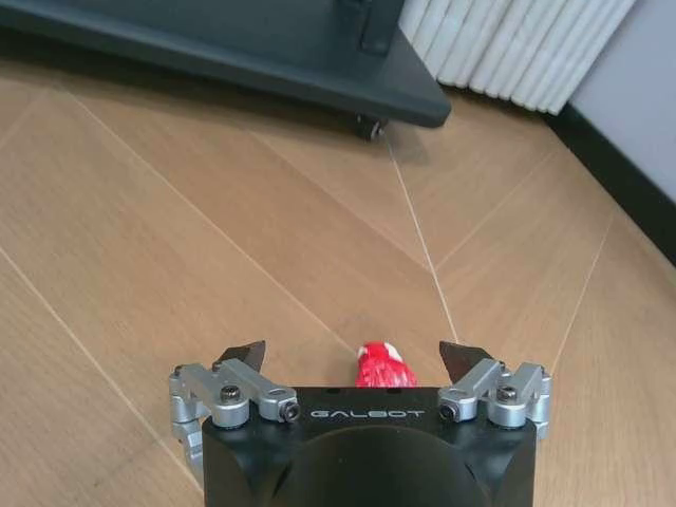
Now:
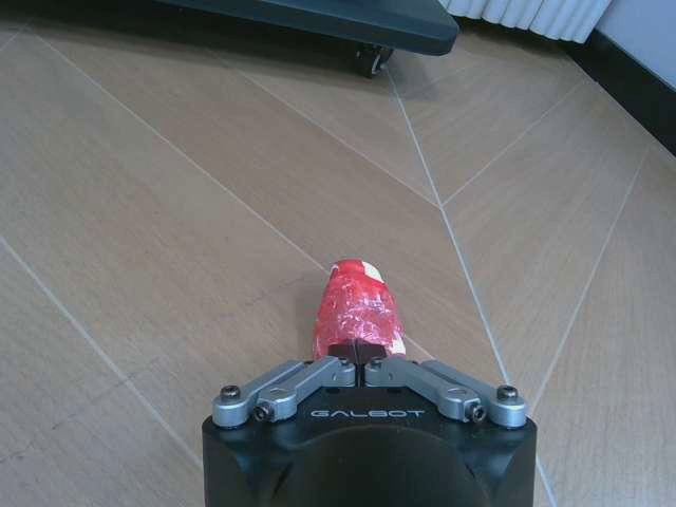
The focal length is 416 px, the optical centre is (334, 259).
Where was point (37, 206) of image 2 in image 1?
[72, 264]
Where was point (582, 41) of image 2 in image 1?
[556, 113]
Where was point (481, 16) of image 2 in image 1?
[467, 85]
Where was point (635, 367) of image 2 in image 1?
[601, 428]
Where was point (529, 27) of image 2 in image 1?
[510, 97]
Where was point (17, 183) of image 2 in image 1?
[53, 241]
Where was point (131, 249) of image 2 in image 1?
[158, 309]
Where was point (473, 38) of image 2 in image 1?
[460, 102]
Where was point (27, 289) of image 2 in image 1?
[66, 348]
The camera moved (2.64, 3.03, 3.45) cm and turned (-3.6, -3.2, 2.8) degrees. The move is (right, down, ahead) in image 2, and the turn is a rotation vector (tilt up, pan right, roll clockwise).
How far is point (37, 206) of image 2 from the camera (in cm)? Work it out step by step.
Same point in image 1: (72, 264)
Lens distortion: small
With the camera's turn undone = (72, 264) rotated by (3.6, 3.2, -2.8) degrees = (103, 250)
Shift in x = 103 - 37 = 66 px
Pixels from centre = 103 - 334 = -231 px
Depth = (focal length * move right - pixels from centre * move ahead) / shift = (416 * 2.64 - (-231) * 3.45) / 66 = (1098.24 - (-796.95)) / 66 = 1895.19 / 66 = 28.7 cm
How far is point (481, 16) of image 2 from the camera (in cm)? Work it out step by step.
Same point in image 1: (467, 85)
Lens distortion: small
With the camera's turn undone = (467, 85) rotated by (3.6, 3.2, -2.8) degrees = (488, 42)
Shift in y = 42 - 16 = 26 px
Pixels from centre = 42 - 259 = -217 px
Depth = (focal length * move down - pixels from centre * move ahead) / shift = (416 * 3.03 - (-217) * 3.45) / 26 = (1260.48 - (-748.65)) / 26 = 2009.13 / 26 = 77.3 cm
